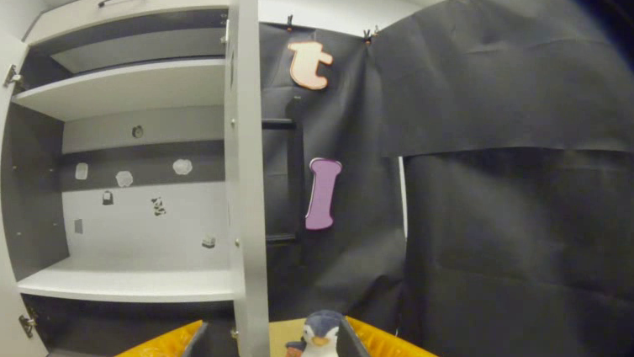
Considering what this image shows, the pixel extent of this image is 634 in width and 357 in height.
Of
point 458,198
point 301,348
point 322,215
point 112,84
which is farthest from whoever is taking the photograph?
point 322,215

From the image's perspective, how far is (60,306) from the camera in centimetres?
39.1

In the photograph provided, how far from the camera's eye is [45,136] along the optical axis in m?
0.403

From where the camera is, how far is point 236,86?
181 millimetres

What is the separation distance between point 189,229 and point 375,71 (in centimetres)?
103.3

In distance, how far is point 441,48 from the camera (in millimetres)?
771

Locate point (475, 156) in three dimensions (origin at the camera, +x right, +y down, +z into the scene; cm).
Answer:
(50.3, -9.8, 74.5)

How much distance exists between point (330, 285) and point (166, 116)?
932mm

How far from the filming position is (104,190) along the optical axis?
0.560 metres

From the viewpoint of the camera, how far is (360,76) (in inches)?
42.92

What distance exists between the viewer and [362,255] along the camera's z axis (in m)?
1.059

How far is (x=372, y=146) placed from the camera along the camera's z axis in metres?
1.087

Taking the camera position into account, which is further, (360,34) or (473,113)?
(360,34)

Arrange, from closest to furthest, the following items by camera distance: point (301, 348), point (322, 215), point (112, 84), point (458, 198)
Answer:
point (112, 84) < point (301, 348) < point (458, 198) < point (322, 215)

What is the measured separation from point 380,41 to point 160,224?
3.931ft

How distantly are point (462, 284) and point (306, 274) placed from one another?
605mm

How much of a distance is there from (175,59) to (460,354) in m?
1.439

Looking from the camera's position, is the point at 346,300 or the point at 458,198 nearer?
the point at 458,198

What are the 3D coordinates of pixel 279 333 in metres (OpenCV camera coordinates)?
(-0.122, 0.668, 0.858)

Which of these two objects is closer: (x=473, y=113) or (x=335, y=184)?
(x=473, y=113)

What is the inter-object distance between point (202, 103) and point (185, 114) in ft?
0.240

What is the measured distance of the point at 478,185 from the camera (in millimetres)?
737

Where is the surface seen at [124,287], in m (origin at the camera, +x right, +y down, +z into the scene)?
(-0.361, 0.225, 0.370)
